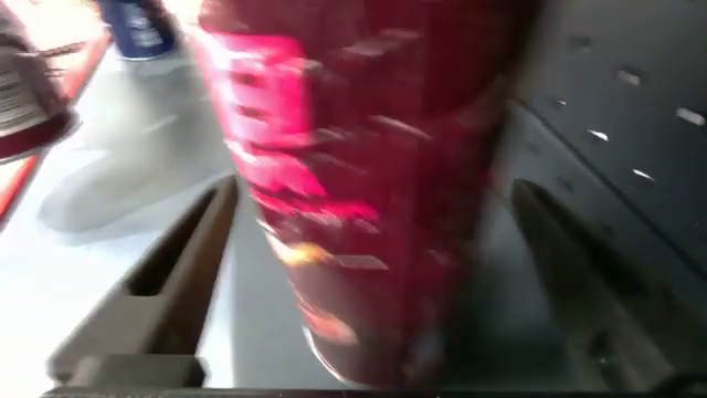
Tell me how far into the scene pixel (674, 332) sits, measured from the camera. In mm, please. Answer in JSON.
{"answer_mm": 68}

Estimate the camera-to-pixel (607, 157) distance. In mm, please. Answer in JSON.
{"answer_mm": 137}

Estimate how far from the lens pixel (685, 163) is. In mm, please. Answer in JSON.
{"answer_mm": 108}

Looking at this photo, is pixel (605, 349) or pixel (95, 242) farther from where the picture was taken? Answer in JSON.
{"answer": "pixel (95, 242)"}

